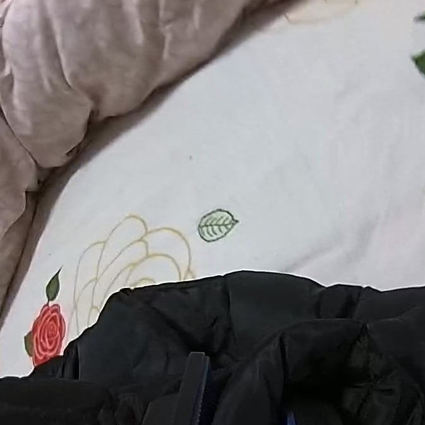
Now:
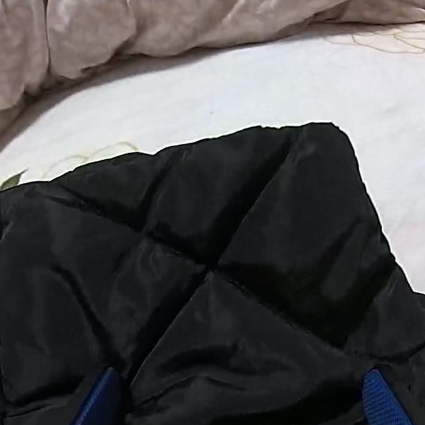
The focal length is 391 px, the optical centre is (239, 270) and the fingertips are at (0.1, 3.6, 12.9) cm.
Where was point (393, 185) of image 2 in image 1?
[370, 175]
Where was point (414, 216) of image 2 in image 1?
[397, 201]
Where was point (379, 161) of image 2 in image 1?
[351, 153]
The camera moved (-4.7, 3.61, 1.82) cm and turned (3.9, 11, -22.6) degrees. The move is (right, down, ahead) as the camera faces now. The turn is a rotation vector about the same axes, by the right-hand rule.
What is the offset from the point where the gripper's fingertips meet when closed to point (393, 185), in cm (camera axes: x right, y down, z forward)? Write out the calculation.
Same point in image 1: (370, 175)
Lens distortion: large, but it mostly cancels out here
With the camera's turn undone = (370, 175) rotated by (-3.9, -11, 22.6) degrees = (311, 246)
Disparity in x = 311 − 393 = -82 px
Pixels from centre = 311 − 239 = 72 px
Depth = (focal length × move right − pixels from centre × move ahead) ÷ disparity = (391 × (-4.7) − 72 × 1.82) ÷ (-82) = (-1837.7 − 131.04) ÷ (-82) = -1968.74 ÷ (-82) = 24.0 cm
Right of the camera ≈ 10.2 cm
Down from the camera ≈ -5.6 cm
Offset = (right, down, depth) − fingertips = (10.2, -5.6, 24.0) − (0.1, 3.6, 12.9) = (10.1, -9.2, 11.1) cm
Would the fingertips close on that exact spot? no
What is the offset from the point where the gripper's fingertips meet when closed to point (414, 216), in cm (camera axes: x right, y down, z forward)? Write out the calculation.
Same point in image 1: (397, 201)
Lens distortion: large, but it mostly cancels out here
With the camera's turn undone = (397, 201) rotated by (-3.9, -11, 22.6) degrees = (324, 278)
Disparity in x = 324 − 414 = -90 px
Pixels from centre = 324 − 239 = 85 px
Depth = (focal length × move right − pixels from centre × move ahead) ÷ disparity = (391 × (-4.7) − 85 × 1.82) ÷ (-90) = (-1837.7 − 154.7) ÷ (-90) = -1992.4 ÷ (-90) = 22.1 cm
Right of the camera ≈ 10.8 cm
Down from the camera ≈ -3.3 cm
Offset = (right, down, depth) − fingertips = (10.8, -3.3, 22.1) − (0.1, 3.6, 12.9) = (10.7, -6.9, 9.2) cm
Would the fingertips close on that exact spot? no
